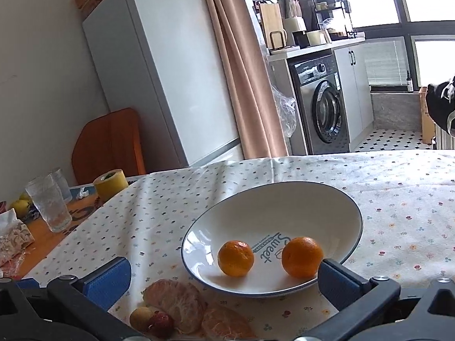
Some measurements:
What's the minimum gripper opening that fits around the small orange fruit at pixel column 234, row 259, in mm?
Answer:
39 mm
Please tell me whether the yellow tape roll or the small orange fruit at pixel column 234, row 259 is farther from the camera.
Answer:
the yellow tape roll
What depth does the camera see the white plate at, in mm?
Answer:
394 mm
